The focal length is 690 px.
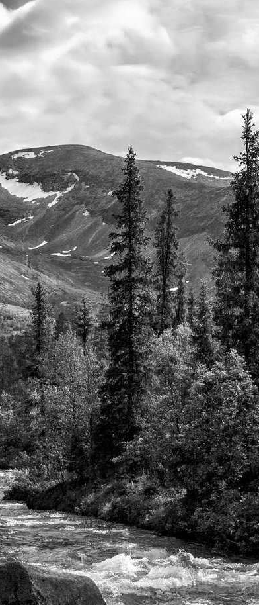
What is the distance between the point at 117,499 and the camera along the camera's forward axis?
112ft

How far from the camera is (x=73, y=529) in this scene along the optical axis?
96.6 ft

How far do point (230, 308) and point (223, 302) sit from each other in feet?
1.57

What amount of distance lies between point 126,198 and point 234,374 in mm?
16228

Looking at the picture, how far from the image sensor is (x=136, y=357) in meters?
38.4

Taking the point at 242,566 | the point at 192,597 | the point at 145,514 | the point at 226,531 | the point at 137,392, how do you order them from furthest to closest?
the point at 137,392 → the point at 145,514 → the point at 226,531 → the point at 242,566 → the point at 192,597

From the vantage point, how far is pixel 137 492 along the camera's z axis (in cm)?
3390

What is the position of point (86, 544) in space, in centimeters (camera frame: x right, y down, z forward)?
(-165, 923, 2572)

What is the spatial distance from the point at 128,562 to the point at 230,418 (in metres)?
7.80

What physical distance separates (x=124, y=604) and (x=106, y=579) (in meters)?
2.61

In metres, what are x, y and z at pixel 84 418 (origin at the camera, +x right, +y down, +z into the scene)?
(-2.60, 6.63, 39.14)

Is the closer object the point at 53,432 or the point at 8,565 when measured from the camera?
the point at 8,565

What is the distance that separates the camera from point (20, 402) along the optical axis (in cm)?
6464

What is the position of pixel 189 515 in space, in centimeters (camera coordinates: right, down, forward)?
(257, 901, 2860)

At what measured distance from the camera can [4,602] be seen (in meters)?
14.5

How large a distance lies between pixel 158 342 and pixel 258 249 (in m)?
8.75

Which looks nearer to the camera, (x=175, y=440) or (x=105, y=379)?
(x=175, y=440)

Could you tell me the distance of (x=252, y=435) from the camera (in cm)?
2706

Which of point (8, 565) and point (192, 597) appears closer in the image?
point (8, 565)

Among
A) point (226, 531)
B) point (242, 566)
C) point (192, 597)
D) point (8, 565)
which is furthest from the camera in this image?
point (226, 531)

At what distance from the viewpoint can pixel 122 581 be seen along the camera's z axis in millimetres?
19505

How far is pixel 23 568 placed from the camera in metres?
14.8

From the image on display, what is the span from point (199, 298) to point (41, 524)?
16.1 metres
